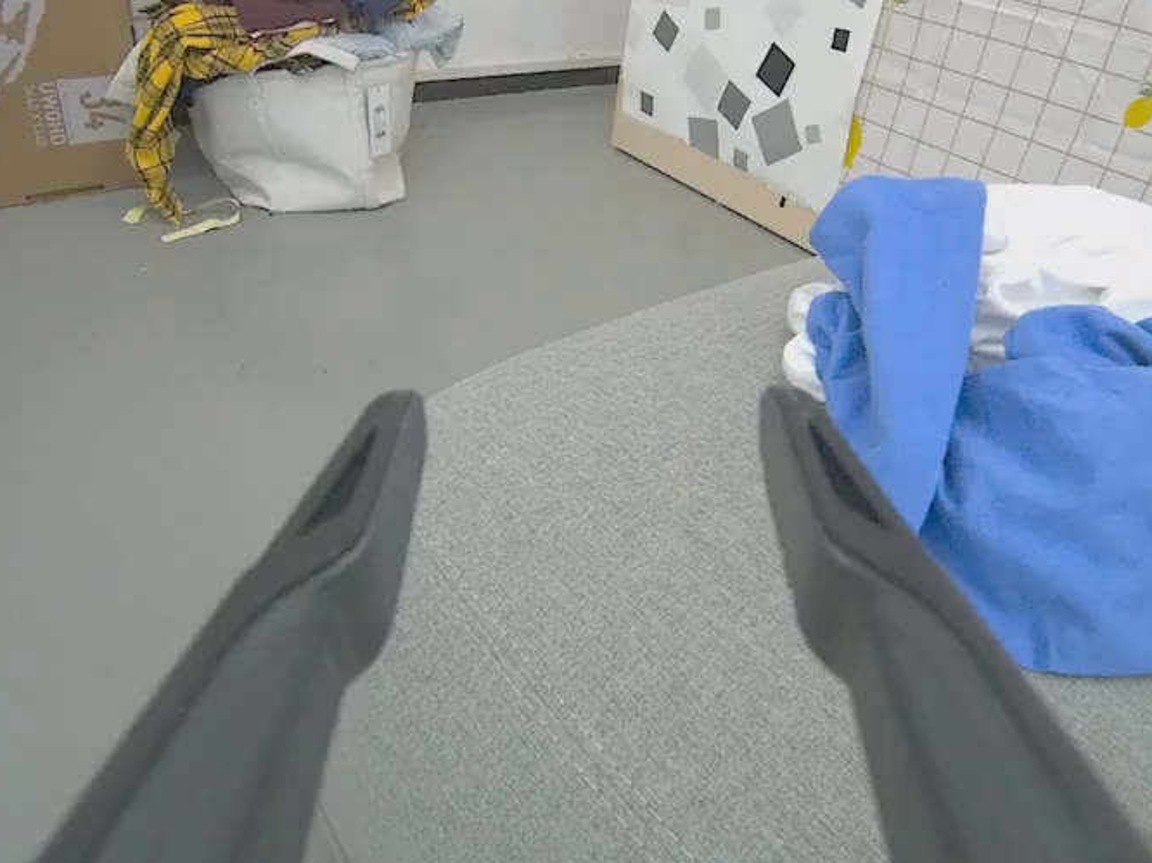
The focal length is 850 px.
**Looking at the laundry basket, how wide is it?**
21.7 cm

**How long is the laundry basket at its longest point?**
My estimate is 32.8 cm.

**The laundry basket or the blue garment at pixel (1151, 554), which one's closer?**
Going with the blue garment.

